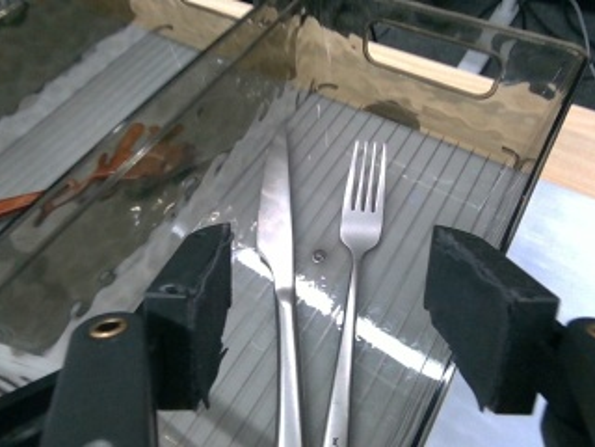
Let me know the depth of the spot at (566,54).

roughly 19.9cm

How far off is the knife at (277,243) from whoever took this picture?

roughly 23.0cm

The spot at (270,32) is how far from the camera?

roughly 23.8cm

What's the depth to the spot at (582,45)?

roughly 126.9cm

From this vantage point, how far off is the spot at (13,304)?

roughly 18.2cm

Report the depth value at the spot at (292,203).

roughly 24.8cm

What's the distance to the spot at (52,159) from the camera position?

roughly 28.5cm

Find the distance between the spot at (376,291) and the camera.

roughly 21.5cm

